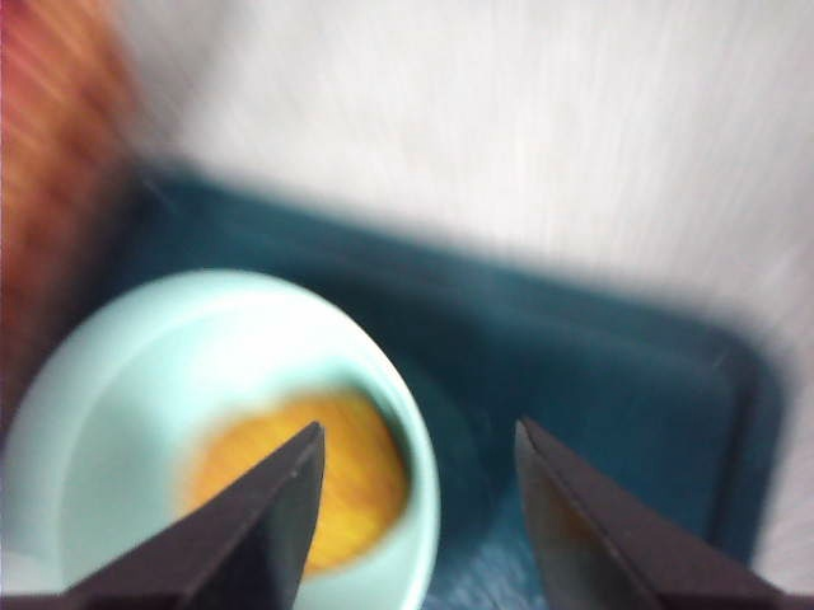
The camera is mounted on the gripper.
Looking down the gripper's axis, the fingertips are behind the teal bowl at x=140, y=420 by six centimetres.
Looking down the gripper's axis, the fingertips are behind the plate at x=363, y=369 by seven centimetres.
Looking down the gripper's axis, the fingertips are behind the orange-brown fruit at x=359, y=477 by five centimetres.
The left-right offset of the orange-brown fruit at x=359, y=477 with respect to the end effector is two centimetres left.
Relative to my fingers, the teal bowl at x=140, y=420 is on my left.
